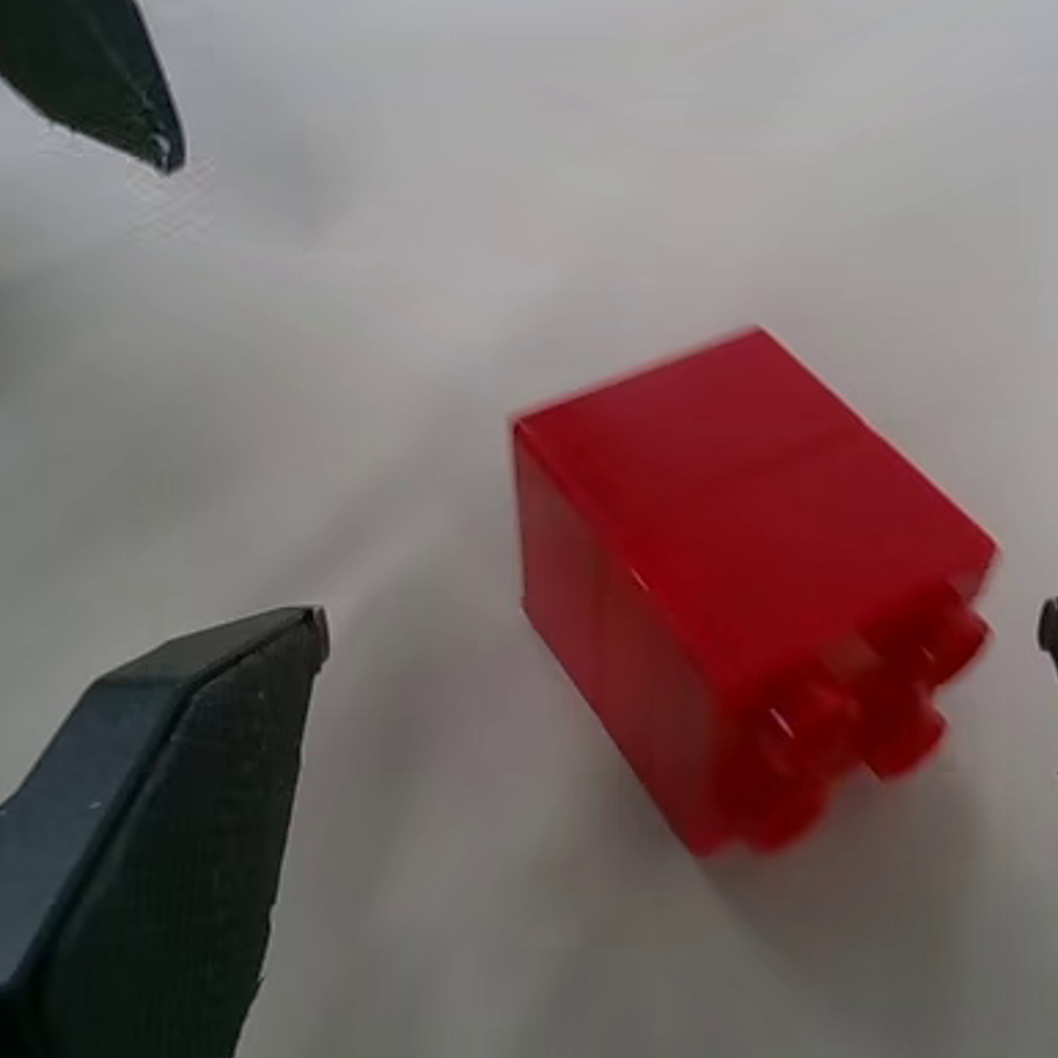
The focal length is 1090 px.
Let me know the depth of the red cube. 0.102 metres
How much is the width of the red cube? 0.045 metres
